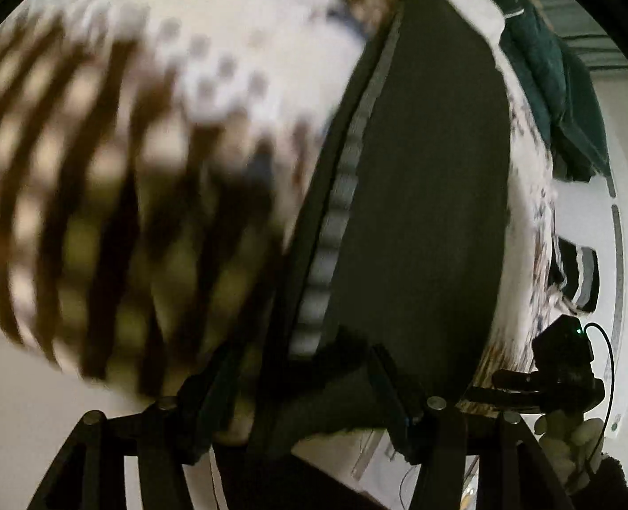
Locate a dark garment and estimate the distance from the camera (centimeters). (422,189), 17.7 cm
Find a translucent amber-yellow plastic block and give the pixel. no translucent amber-yellow plastic block visible
